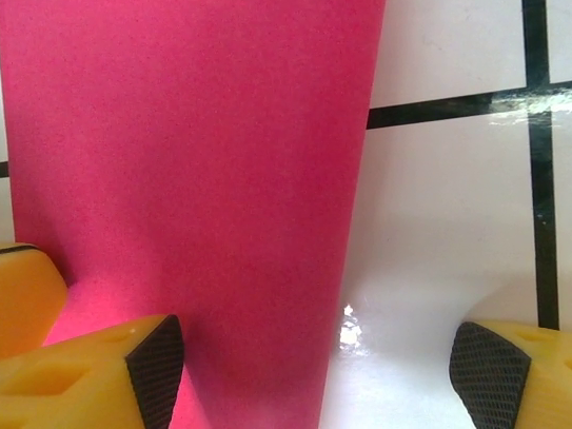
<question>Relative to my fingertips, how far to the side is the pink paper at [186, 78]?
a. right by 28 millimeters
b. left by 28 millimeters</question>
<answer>b</answer>
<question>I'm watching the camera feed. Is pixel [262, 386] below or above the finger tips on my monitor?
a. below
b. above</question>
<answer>a</answer>
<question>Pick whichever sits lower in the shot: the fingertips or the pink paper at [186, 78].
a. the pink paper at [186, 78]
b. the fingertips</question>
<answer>b</answer>
